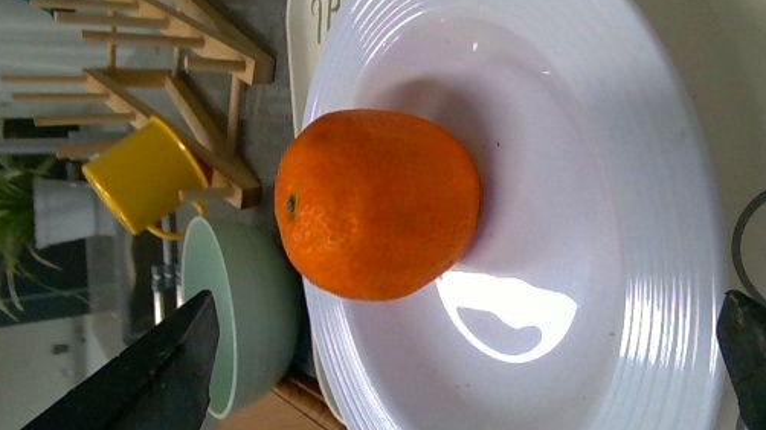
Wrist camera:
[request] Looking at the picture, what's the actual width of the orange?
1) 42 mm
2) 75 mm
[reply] 2) 75 mm
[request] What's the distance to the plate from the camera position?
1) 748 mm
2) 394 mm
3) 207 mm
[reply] 3) 207 mm
